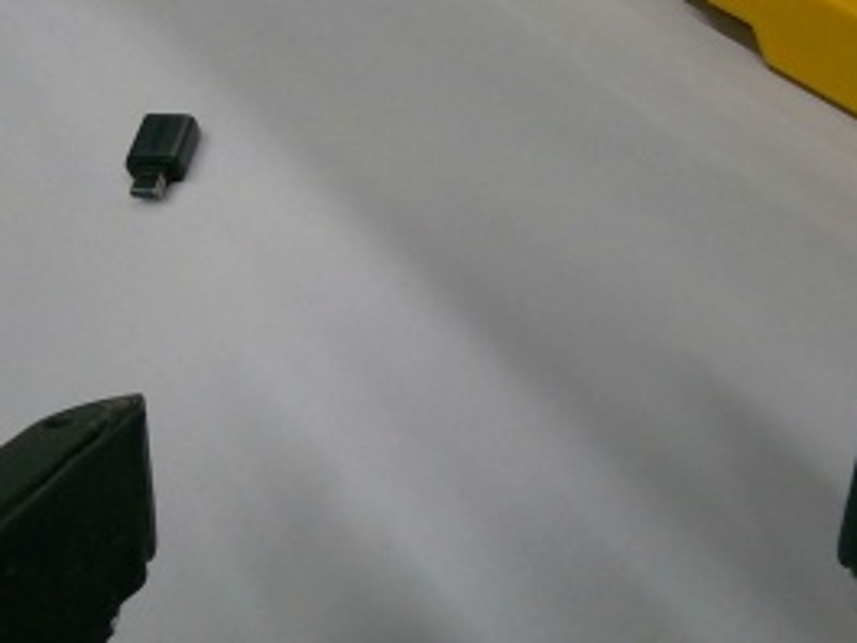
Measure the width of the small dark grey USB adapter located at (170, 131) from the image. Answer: Approximately 0.015 meters
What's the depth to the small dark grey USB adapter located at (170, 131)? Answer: Approximately 0.187 meters
